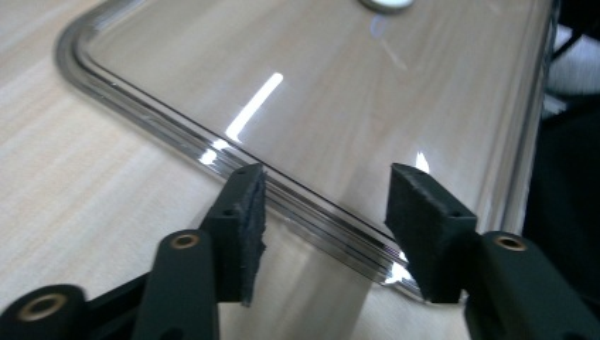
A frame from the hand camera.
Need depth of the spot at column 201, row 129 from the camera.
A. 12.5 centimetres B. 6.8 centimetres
A
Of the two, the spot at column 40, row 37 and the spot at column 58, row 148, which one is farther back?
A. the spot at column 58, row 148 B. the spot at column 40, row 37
B
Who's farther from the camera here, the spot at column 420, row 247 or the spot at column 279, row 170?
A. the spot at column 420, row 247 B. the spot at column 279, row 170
B
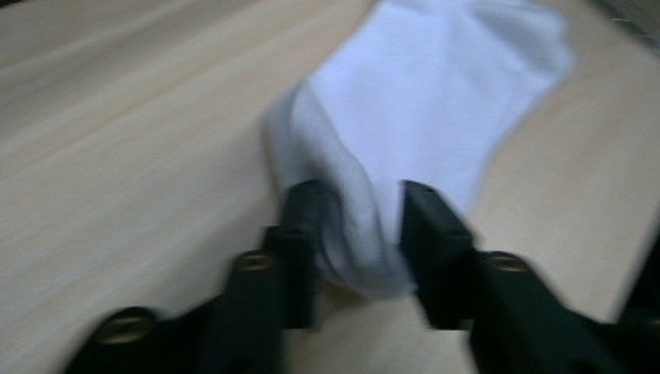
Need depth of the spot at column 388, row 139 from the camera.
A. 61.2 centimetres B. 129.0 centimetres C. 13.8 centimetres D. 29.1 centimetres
C
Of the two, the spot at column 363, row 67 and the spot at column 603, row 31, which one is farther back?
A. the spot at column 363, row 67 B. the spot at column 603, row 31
B
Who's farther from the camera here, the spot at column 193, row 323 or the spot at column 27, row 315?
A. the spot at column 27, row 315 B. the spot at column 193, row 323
A
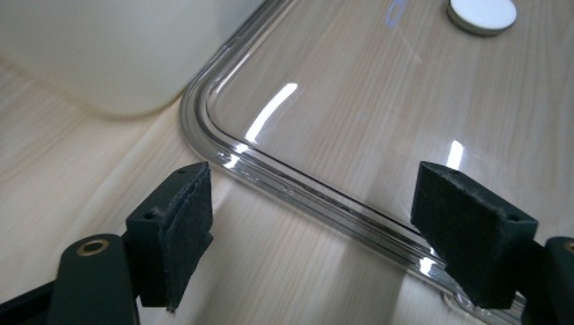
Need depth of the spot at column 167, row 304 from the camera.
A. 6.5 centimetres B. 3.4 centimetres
A
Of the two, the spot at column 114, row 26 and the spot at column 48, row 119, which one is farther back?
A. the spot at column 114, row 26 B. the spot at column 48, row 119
B
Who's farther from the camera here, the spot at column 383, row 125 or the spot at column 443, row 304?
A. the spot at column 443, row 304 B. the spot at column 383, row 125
B
